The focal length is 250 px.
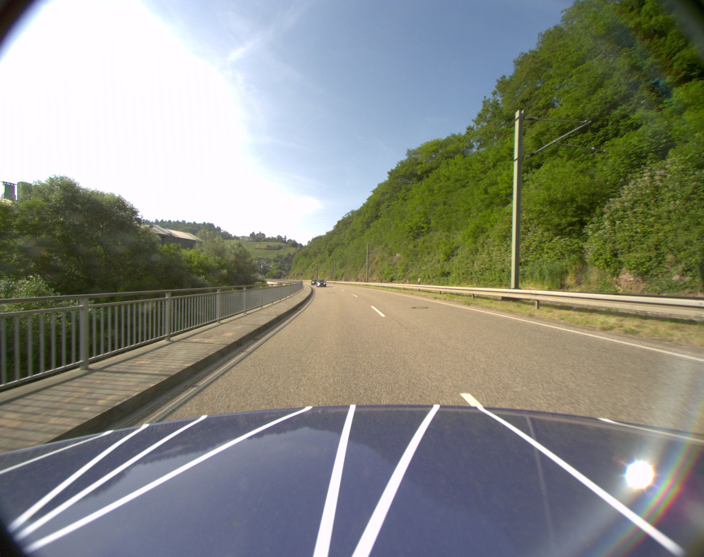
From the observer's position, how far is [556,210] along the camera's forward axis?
52.1 feet

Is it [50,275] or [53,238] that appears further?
[53,238]

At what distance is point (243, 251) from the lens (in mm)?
68429

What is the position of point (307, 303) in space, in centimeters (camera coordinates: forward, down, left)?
(1853, 186, 329)

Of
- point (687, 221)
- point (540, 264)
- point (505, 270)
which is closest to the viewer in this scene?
point (687, 221)

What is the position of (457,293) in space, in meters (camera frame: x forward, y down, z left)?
(14.93, 0.91, -6.41)

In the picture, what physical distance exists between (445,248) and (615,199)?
58.1 feet

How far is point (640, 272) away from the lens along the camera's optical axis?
11.7 meters

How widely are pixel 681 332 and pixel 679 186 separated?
12322mm

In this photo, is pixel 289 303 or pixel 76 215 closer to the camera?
pixel 289 303

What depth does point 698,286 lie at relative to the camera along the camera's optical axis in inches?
378

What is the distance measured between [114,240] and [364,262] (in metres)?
58.0

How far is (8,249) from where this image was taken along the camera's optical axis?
19.3m

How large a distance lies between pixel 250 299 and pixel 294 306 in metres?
3.83

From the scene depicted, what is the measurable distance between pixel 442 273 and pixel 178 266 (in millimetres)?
32010

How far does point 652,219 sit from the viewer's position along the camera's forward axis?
11.8m

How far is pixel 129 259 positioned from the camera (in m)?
29.5

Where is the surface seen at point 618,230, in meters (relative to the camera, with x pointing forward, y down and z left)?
(13.30, -2.55, -14.37)

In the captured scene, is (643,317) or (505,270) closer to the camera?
(643,317)

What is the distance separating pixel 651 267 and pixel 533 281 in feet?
24.3

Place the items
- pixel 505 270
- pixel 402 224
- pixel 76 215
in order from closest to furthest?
pixel 505 270 → pixel 76 215 → pixel 402 224

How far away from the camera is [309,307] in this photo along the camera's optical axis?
15.9m

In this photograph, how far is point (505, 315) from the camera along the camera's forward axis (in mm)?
8895
